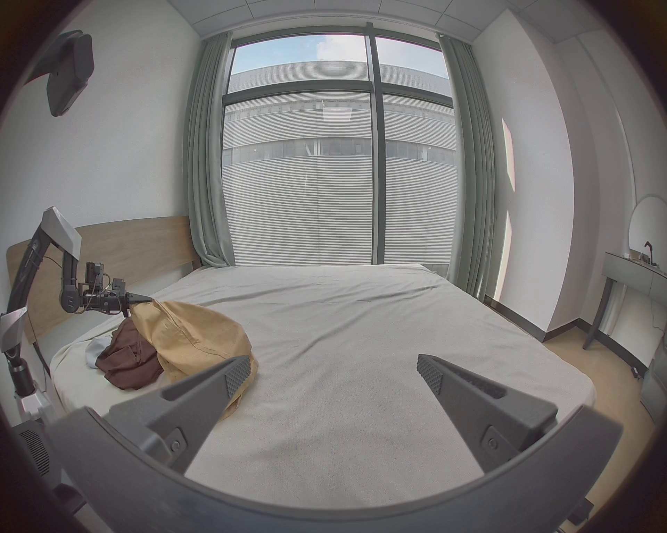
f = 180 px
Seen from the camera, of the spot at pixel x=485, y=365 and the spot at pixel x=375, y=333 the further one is the spot at pixel x=375, y=333.
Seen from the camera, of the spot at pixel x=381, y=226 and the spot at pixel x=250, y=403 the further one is the spot at pixel x=381, y=226.
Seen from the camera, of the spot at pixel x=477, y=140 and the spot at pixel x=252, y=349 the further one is the spot at pixel x=477, y=140.
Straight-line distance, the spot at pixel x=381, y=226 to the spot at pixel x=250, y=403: 141.3 cm.
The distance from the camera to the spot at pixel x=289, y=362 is 46.5 cm.
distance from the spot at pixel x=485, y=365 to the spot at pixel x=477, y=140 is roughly 180.9 cm
